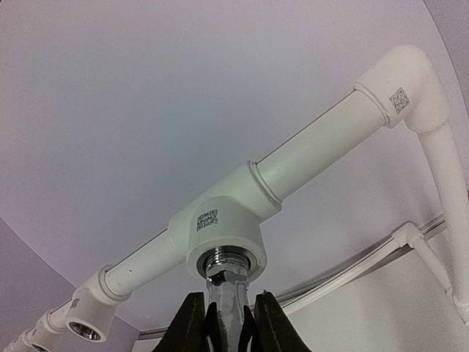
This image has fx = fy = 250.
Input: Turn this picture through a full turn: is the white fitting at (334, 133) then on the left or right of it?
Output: right
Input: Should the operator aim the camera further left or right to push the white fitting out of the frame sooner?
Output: left
